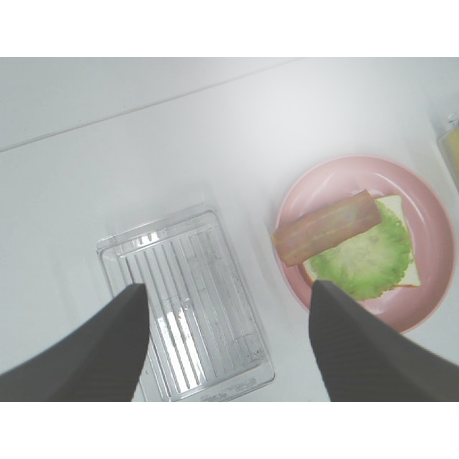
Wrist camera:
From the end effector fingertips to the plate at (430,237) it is 15.3 in.
